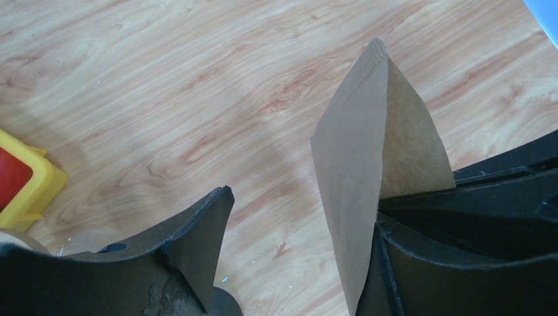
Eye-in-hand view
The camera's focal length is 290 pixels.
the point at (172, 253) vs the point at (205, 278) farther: the point at (205, 278)
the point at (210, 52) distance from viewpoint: 14.6 inches
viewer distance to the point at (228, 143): 14.1 inches
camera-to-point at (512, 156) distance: 3.5 inches
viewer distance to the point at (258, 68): 14.7 inches
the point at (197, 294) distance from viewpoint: 3.5 inches
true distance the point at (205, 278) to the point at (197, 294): 0.4 inches
